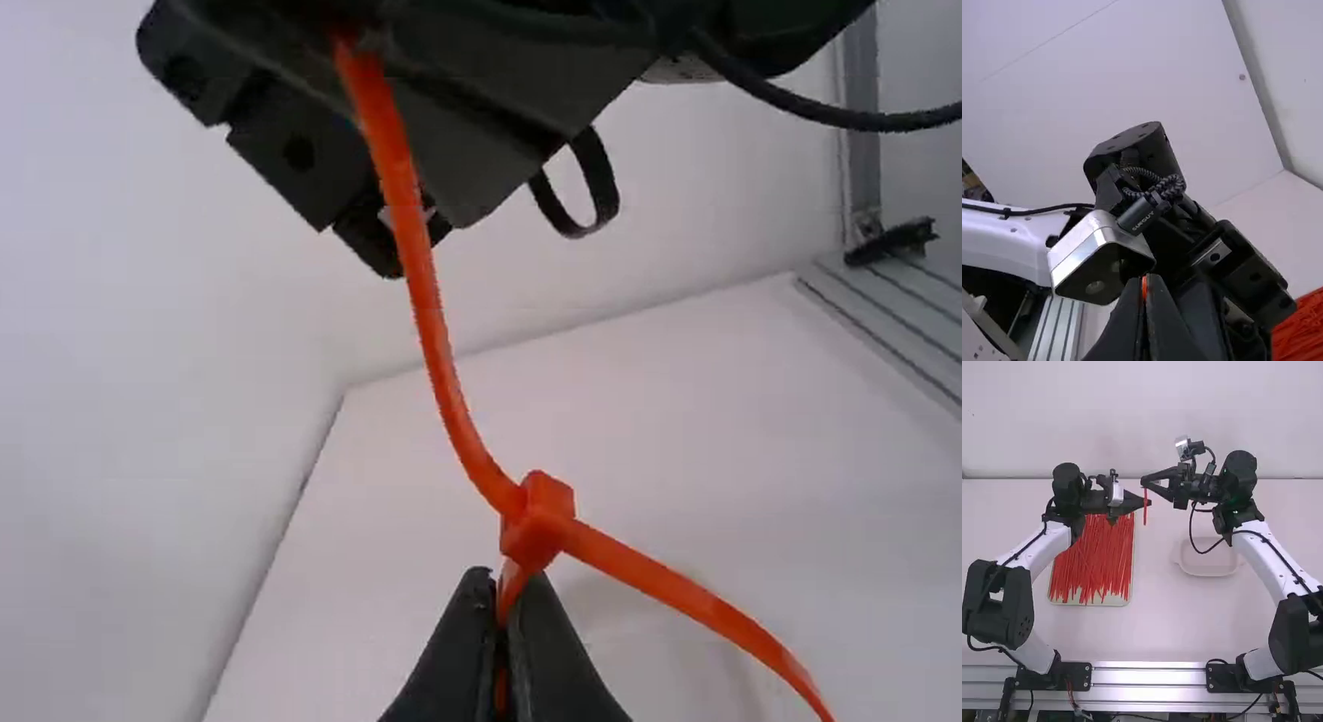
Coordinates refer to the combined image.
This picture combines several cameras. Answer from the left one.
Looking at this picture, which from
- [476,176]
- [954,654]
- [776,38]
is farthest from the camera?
[954,654]

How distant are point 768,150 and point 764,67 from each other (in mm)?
715

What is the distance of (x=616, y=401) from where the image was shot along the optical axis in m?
0.73

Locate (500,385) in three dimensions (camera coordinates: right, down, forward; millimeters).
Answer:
(27, 33, 854)

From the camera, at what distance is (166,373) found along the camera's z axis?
60.4cm

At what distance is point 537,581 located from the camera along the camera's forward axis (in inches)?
3.28

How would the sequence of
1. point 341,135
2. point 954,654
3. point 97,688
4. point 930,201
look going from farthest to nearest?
point 930,201 > point 97,688 > point 954,654 > point 341,135

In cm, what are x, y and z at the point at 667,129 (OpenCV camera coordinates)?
(24.3, -30.1, 80.9)

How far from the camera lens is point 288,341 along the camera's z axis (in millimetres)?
861

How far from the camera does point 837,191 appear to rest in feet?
2.70

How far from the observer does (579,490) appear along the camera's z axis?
23.92 inches

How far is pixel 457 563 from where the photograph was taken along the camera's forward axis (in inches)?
22.39

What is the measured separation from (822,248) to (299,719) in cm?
84.7

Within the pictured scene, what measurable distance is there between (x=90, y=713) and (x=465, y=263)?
0.66 meters

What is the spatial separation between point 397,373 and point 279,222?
28.3 cm

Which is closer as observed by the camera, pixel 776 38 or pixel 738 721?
pixel 776 38

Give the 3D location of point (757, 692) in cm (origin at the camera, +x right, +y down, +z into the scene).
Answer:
(17.1, 20.5, 37.7)

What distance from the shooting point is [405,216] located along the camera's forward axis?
0.09 metres

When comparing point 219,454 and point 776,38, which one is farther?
point 219,454

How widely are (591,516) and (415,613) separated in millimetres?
177

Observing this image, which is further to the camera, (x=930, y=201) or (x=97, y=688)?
(x=930, y=201)

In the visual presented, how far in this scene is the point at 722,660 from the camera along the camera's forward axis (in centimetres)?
40.3

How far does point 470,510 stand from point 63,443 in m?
0.35
